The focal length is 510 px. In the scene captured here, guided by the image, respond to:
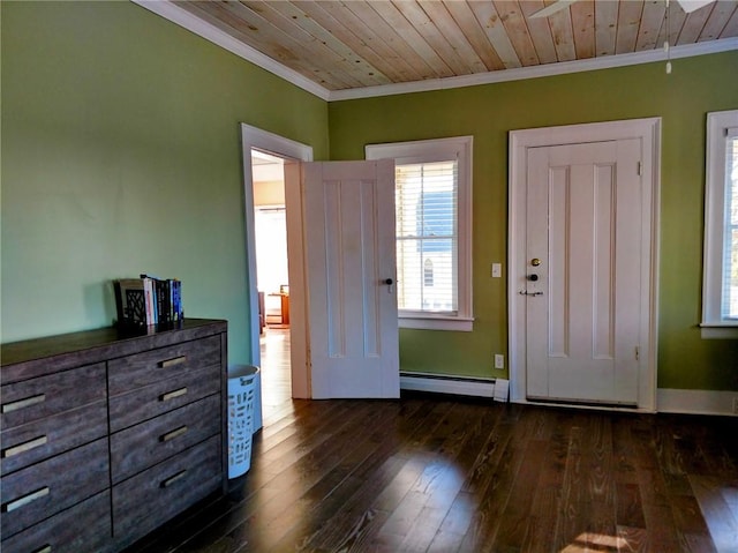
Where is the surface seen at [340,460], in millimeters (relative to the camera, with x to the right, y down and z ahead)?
(-164, 1066, 2947)

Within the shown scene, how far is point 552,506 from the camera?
239cm

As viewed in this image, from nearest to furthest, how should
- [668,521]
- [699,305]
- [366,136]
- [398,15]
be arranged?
[668,521], [398,15], [699,305], [366,136]

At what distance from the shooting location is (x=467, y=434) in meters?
3.32

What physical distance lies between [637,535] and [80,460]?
2.24 metres

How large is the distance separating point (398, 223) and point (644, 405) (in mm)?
2317

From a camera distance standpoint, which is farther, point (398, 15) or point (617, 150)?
point (617, 150)

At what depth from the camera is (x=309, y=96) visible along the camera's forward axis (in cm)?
417

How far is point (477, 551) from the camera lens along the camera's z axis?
205 cm

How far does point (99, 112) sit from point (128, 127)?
17cm

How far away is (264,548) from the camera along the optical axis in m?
2.08

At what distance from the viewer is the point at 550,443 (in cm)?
315

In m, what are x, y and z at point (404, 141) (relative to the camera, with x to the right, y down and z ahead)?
(0.30, -1.13, 4.26)

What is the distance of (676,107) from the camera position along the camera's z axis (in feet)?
11.6

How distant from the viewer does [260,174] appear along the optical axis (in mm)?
8047

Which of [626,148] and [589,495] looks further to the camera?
[626,148]

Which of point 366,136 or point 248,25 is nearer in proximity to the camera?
point 248,25

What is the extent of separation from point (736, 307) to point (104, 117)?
13.3 ft

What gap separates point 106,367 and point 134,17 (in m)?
1.77

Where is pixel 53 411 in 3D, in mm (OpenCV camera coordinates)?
(-1085, 464, 1745)

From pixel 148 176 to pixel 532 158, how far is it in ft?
8.91

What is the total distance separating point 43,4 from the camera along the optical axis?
2117mm

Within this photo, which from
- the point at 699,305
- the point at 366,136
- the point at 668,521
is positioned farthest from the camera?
the point at 366,136
